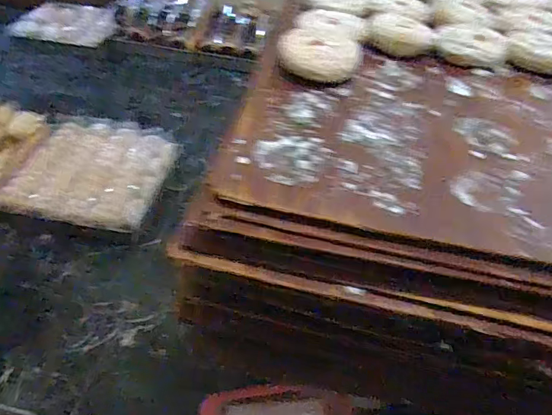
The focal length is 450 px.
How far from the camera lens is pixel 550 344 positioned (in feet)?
1.175

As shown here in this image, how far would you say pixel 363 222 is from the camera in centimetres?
36.1

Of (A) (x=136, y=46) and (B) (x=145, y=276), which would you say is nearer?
(B) (x=145, y=276)

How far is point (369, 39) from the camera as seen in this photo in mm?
575

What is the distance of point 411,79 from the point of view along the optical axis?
52.6cm

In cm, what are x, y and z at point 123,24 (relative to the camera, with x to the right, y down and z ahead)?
(-69.5, -82.9, 202.9)

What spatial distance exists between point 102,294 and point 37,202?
31.5 cm

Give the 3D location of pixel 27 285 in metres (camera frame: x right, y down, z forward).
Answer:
(-0.600, 0.188, 1.065)

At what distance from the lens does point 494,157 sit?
0.433 metres

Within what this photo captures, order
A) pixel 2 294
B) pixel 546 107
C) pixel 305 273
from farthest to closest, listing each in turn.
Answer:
pixel 2 294 > pixel 546 107 > pixel 305 273

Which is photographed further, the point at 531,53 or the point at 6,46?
the point at 6,46

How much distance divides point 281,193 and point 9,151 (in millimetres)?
1202

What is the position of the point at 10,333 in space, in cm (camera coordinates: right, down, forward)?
(-59.5, 28.4, 98.9)

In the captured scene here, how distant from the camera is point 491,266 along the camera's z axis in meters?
0.349

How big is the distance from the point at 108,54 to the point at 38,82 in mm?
319

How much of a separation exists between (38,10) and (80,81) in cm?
62.2

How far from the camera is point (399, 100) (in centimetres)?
49.0

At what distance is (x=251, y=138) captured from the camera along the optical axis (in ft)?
1.381

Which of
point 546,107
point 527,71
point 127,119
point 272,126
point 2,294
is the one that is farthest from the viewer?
point 127,119

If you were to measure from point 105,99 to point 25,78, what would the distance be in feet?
1.047

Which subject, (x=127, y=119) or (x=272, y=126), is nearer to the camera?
(x=272, y=126)

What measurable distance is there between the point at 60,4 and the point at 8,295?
1.562m

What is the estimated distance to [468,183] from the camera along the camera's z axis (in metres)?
0.398
